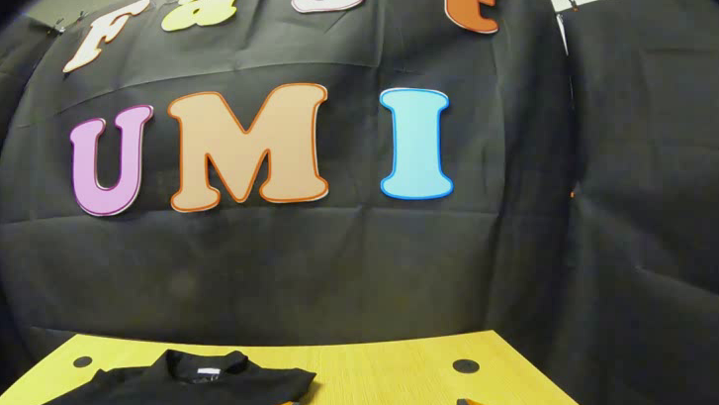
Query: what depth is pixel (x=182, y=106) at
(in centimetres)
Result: 64.8 centimetres.
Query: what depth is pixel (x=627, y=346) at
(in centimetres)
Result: 56.4 centimetres.
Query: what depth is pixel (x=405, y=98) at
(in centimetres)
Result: 72.5 centimetres.
